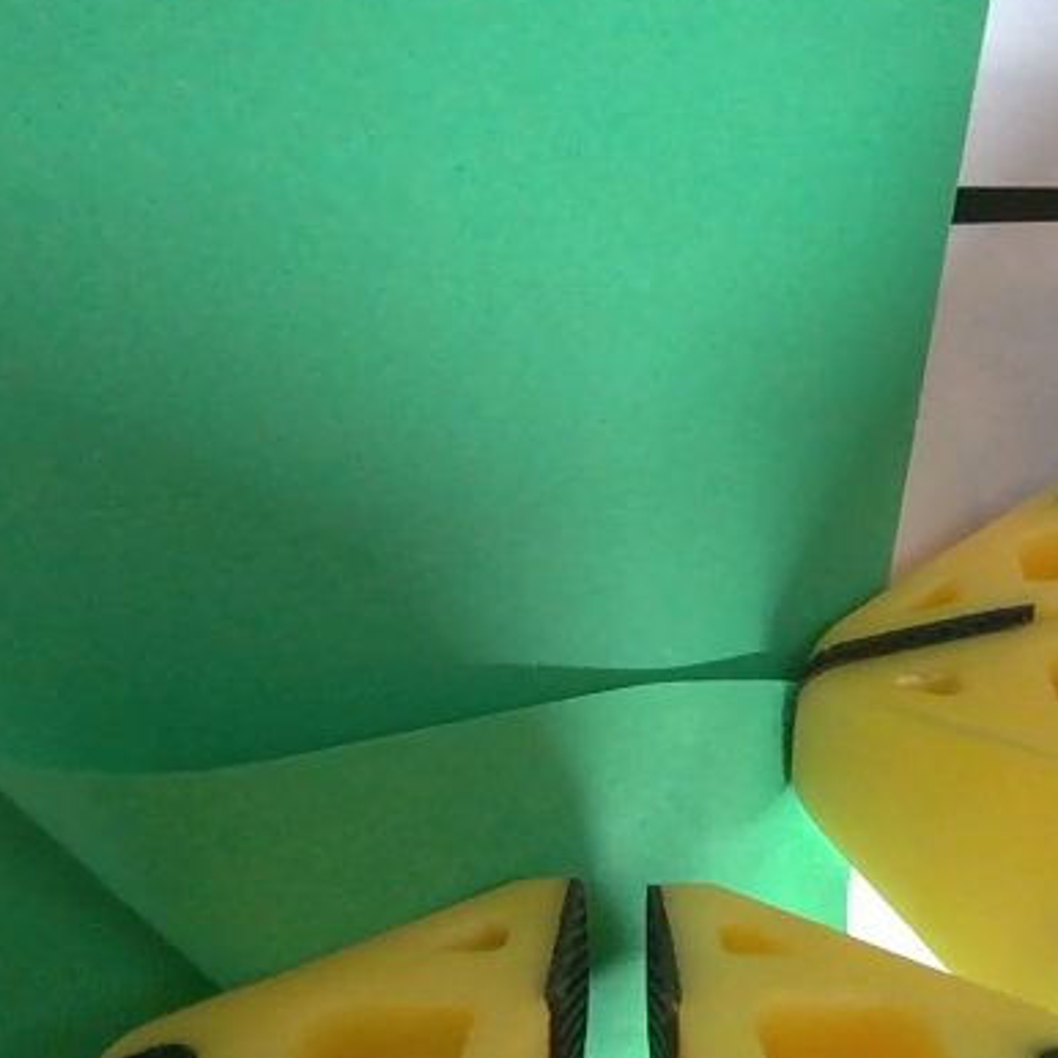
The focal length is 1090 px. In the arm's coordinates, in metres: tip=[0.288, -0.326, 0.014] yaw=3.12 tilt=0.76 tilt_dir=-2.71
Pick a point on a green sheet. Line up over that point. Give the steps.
Green sheet: pixel (376, 294)
Where the gripper would land: (590, 914)
Error right in the image ≈ -0.019 m
Error up in the image ≈ 0.054 m
Image right, in the arm's axes = (cos(yaw), sin(yaw)) = (cos(3.12), sin(3.12)) = (-1.000, 0.022)
Image up, in the arm's axes = (-sin(yaw), cos(yaw)) = (-0.022, -1.000)
Move = error right × image right + error up × image up = -0.019 × (-1.000, 0.022) + 0.054 × (-0.022, -1.000) = (0.018, -0.054) m
New position = tip + move = (0.288, -0.326) + (0.018, -0.054) = (0.306, -0.380) m
Distance to move = √(0.018² + (-0.054)²) = 0.057 m
Lined up to begin with (within 0.02 m)? 0.057 ≥ 0.02, so no
